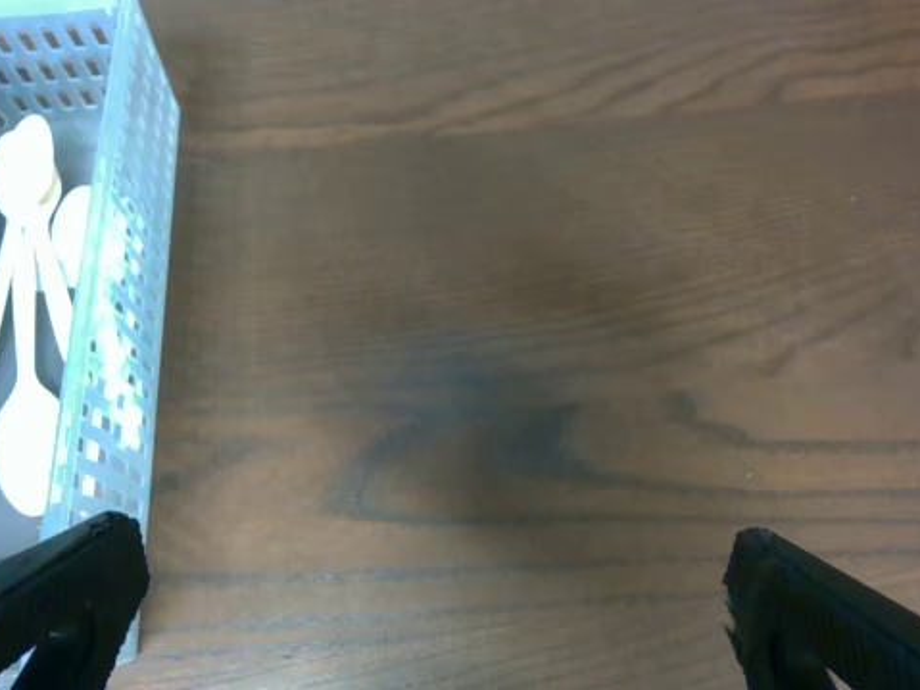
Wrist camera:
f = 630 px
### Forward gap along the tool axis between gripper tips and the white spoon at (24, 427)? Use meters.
0.185 meters

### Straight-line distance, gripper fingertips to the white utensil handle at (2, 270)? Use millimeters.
344 millimeters

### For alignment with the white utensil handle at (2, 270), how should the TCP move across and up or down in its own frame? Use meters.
left: 0.235 meters and down: 0.033 meters

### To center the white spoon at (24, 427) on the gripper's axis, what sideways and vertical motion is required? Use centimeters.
left: 20.1 centimeters and down: 9.3 centimeters

